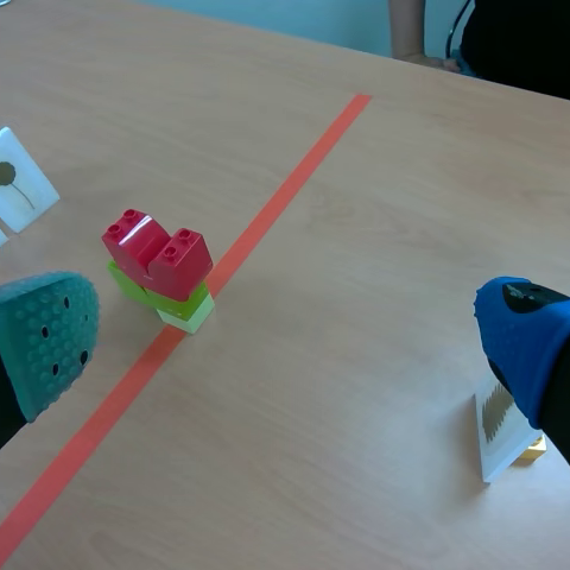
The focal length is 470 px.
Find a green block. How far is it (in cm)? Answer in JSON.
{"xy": [183, 309], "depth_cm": 35.5}
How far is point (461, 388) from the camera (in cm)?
35.3
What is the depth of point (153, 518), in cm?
30.1
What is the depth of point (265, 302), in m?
0.399
